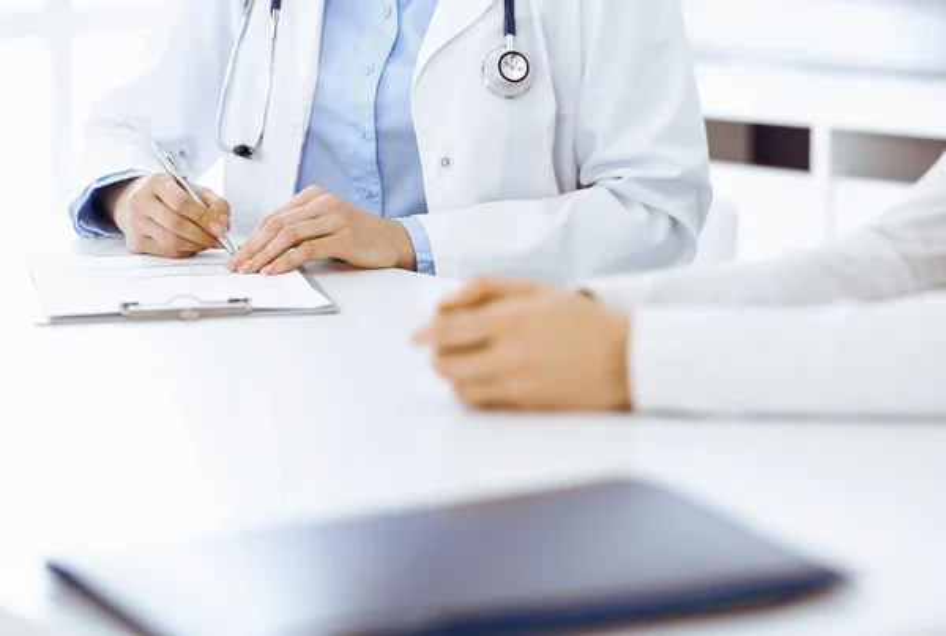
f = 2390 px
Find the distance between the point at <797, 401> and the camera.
approx. 1.466 metres
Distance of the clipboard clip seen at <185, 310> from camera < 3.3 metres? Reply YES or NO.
YES
